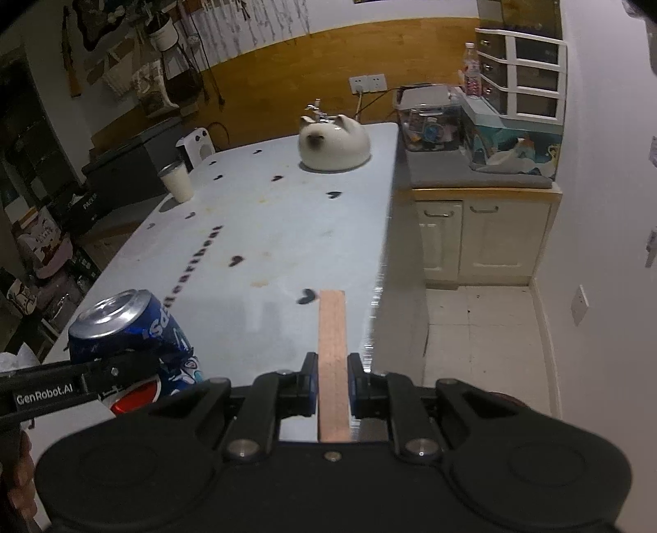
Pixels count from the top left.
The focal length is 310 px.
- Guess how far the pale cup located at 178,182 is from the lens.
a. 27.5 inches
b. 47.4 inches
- a. 27.5 inches
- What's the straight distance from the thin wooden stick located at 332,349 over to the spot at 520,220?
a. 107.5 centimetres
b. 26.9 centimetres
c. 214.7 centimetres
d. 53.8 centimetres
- a. 107.5 centimetres
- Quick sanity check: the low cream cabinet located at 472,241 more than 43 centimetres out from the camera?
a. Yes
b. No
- a. Yes
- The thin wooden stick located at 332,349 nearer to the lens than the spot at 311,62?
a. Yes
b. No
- a. Yes
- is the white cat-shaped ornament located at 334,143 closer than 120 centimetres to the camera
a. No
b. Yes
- b. Yes
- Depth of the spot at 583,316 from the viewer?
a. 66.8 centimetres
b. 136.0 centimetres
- a. 66.8 centimetres
